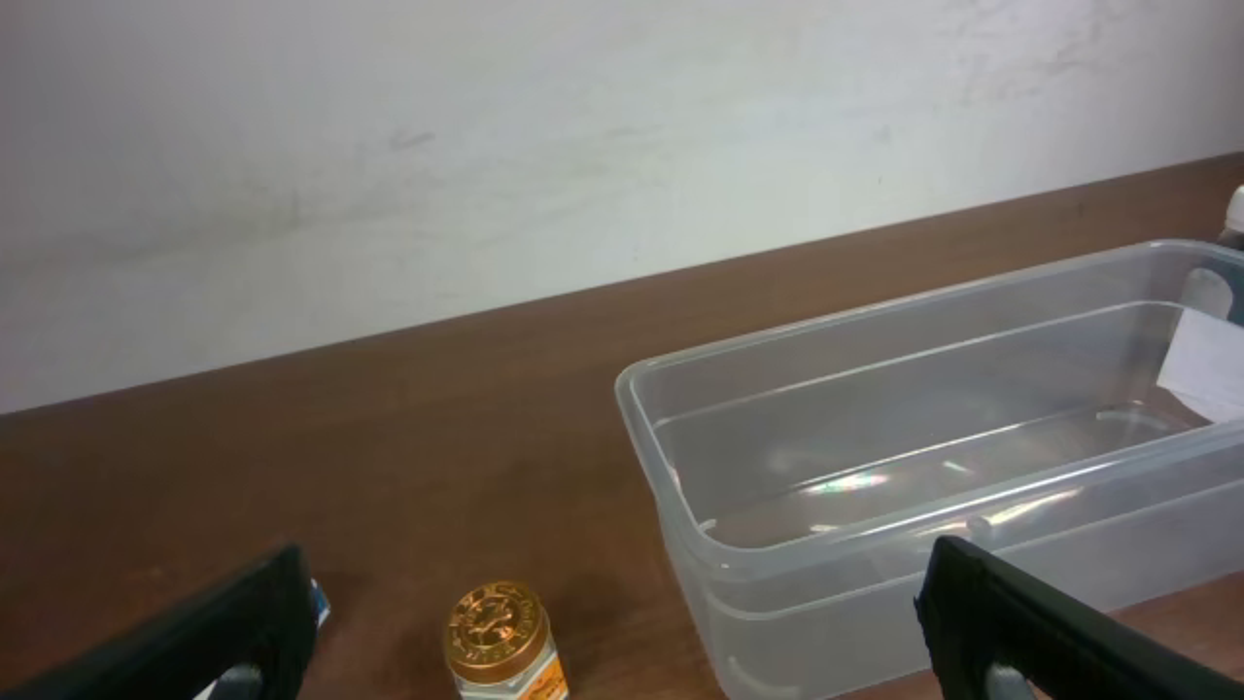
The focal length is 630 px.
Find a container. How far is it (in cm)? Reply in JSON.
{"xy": [961, 411], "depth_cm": 35.1}
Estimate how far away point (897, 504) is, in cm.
33.1
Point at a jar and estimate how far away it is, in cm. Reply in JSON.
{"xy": [498, 638], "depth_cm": 23.3}
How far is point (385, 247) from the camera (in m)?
0.58
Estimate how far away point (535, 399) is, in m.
0.47
